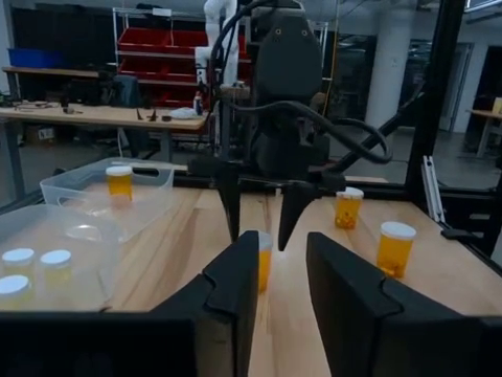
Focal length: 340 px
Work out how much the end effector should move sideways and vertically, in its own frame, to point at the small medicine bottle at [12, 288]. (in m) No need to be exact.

The gripper should go 0.22 meters to the left and 0.12 meters down.

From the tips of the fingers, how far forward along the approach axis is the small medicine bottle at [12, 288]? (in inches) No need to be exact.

It's 6 inches.

